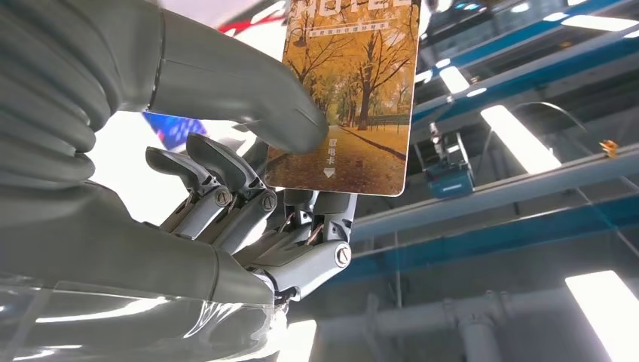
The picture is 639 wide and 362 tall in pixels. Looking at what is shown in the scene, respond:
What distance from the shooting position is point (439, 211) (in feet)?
7.596

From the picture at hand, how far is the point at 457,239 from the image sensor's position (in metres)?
1.940

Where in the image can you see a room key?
[350,99]

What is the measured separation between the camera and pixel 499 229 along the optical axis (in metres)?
1.853

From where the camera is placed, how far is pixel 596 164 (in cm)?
198.2

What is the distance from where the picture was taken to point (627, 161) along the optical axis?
1.935 metres
